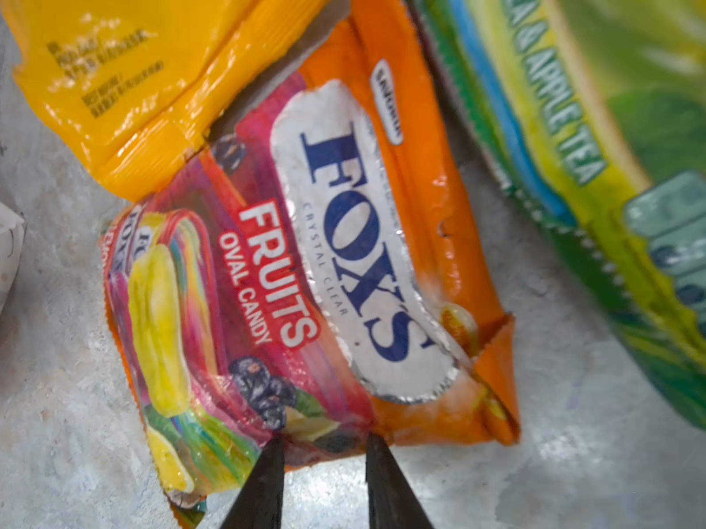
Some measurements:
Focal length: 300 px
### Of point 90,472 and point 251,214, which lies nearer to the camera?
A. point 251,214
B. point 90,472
A. point 251,214

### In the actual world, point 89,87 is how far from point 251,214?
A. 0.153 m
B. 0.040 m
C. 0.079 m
C. 0.079 m

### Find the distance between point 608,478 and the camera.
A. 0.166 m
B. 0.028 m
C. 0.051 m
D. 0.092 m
D. 0.092 m

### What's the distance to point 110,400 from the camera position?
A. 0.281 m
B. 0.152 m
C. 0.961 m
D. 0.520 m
B. 0.152 m

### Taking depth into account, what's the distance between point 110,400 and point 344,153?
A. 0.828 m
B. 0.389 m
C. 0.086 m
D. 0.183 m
D. 0.183 m

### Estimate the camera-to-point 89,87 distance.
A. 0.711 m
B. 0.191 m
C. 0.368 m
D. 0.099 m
D. 0.099 m

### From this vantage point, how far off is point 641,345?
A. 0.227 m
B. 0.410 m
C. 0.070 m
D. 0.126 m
C. 0.070 m

